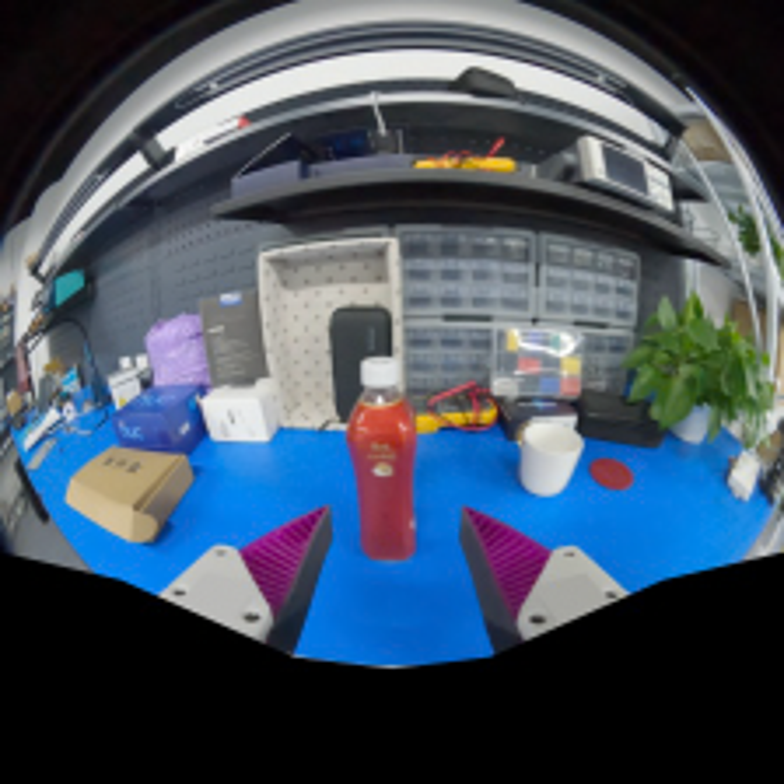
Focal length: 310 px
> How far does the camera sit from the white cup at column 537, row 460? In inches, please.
Looks like 14.0 inches.
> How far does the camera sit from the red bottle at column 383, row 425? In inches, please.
Looks like 9.6 inches.
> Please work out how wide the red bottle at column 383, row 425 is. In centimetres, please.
Around 5.4 centimetres across.
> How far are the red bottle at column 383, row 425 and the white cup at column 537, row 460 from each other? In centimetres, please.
I get 23.2 centimetres.
